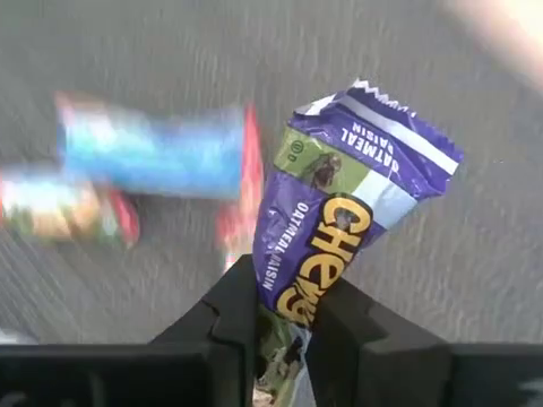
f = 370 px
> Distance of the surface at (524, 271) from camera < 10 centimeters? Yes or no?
No
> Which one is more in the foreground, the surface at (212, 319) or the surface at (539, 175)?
surface at (212, 319)
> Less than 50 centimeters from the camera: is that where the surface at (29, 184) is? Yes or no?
Yes
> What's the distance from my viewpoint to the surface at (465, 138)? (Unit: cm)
18.8
